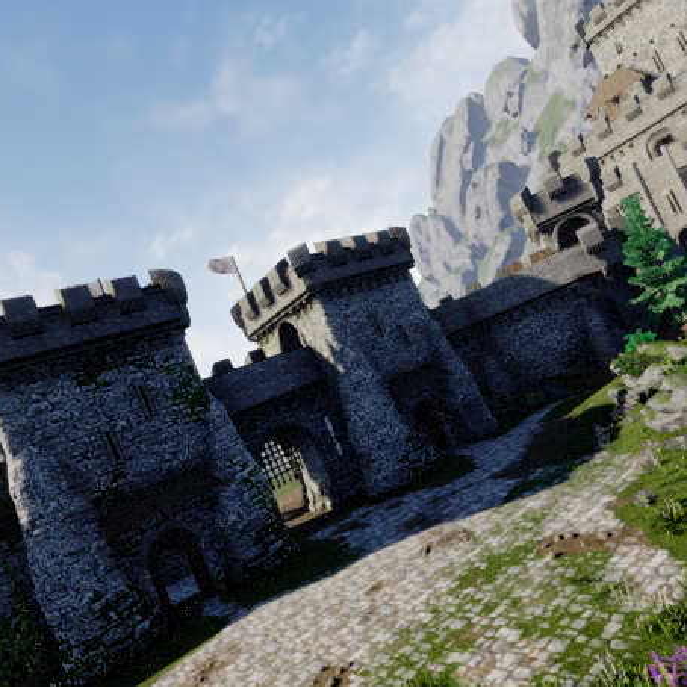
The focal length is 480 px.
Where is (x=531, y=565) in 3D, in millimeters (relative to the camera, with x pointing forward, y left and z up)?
(13996, -5318, -6377)

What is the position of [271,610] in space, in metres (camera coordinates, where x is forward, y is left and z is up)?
(18.08, 2.85, -10.45)

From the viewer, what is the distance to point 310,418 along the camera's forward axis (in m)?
33.6

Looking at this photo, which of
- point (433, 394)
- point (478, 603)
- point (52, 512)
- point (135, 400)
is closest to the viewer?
point (478, 603)

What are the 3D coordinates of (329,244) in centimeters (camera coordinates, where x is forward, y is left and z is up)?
(3402, 116, 674)

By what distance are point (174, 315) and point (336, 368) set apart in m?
11.9

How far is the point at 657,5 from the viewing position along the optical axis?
2467 inches

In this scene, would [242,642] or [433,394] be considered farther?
[433,394]

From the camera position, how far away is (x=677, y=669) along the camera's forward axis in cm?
863

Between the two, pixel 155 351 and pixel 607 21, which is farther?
pixel 607 21

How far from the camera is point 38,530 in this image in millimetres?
19371

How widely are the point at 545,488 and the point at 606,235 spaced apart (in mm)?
28008

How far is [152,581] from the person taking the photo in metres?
21.5

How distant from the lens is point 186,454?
24.6 metres

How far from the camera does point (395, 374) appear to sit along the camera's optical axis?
35084mm

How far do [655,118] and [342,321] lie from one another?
4359cm

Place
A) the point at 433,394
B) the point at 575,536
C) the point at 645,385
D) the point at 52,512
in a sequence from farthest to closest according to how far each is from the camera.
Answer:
the point at 433,394 > the point at 645,385 > the point at 52,512 > the point at 575,536

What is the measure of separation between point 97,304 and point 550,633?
2318cm

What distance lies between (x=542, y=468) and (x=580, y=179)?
30846 millimetres

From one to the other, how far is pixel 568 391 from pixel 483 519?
79.4ft

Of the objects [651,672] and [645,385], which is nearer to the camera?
[651,672]

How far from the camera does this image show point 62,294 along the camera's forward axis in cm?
2265

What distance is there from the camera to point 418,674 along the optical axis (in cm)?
1089
